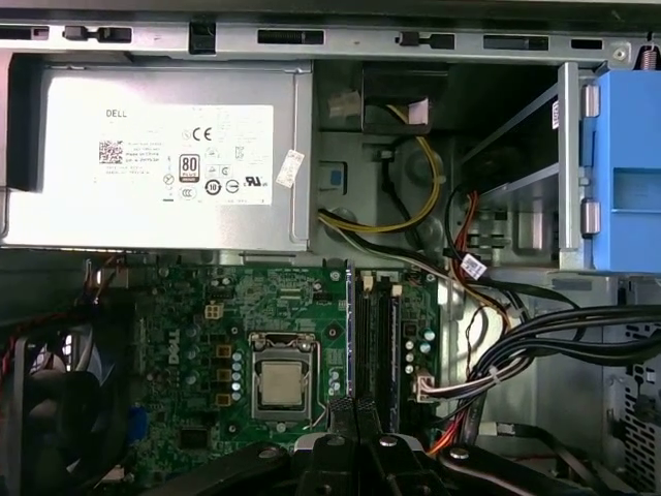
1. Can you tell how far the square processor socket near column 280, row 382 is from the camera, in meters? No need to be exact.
0.31 m
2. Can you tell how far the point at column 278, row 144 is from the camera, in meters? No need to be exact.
0.17 m
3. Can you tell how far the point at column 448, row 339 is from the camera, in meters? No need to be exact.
0.32 m
